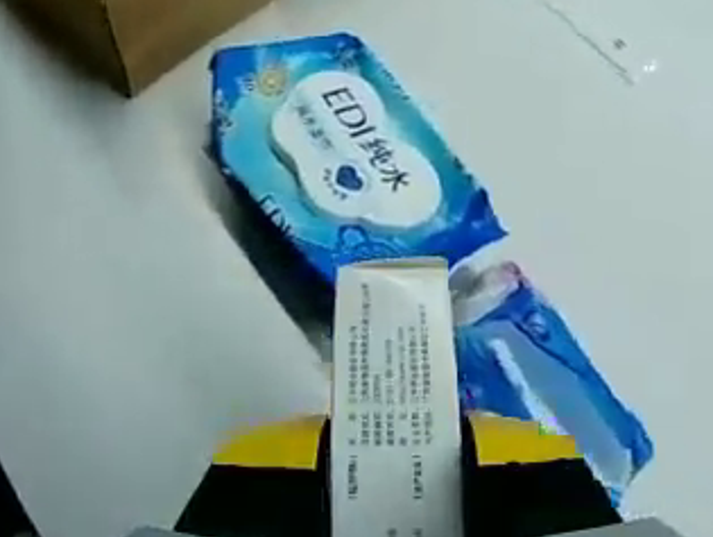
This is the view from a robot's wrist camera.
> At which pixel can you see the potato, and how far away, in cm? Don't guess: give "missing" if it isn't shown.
missing
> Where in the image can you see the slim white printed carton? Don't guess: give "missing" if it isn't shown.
<397, 535>
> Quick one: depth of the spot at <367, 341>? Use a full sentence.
The distance from the camera to the spot at <367, 341> comes out to 10.6 cm.
